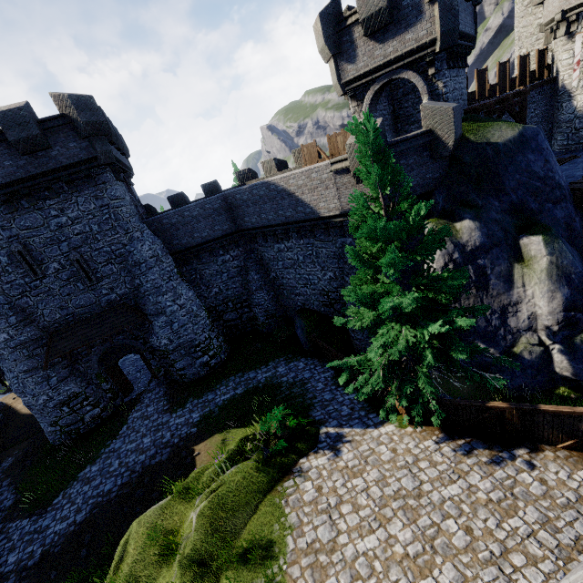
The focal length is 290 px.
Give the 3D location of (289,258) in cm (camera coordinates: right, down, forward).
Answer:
(-15, -223, 1958)

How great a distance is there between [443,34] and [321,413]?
17100mm

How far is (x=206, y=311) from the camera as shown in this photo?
20609 millimetres

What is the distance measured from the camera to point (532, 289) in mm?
12156

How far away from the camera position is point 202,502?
29.3ft

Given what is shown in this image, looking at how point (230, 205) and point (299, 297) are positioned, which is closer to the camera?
point (230, 205)

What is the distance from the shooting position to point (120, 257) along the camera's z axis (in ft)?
57.7

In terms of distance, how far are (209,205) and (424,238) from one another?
14397 millimetres

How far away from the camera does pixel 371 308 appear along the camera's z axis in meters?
9.80

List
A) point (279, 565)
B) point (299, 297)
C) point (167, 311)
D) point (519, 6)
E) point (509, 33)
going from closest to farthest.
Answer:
point (279, 565) < point (167, 311) < point (299, 297) < point (519, 6) < point (509, 33)

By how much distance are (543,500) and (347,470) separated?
16.9 feet

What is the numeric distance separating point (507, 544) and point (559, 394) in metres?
7.85

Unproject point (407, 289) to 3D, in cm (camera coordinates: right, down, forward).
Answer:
(577, -11, 1449)

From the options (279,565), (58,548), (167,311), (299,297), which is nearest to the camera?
(279,565)

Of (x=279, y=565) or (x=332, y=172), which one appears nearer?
(x=279, y=565)

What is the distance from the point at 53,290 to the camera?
661 inches

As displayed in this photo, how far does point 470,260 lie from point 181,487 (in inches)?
560

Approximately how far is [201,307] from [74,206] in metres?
9.19

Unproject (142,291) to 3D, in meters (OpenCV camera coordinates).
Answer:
(-9.36, 0.03, 18.33)

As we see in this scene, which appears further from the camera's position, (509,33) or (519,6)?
(509,33)

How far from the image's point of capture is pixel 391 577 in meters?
6.67

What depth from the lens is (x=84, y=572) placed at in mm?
10727

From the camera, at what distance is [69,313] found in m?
17.4
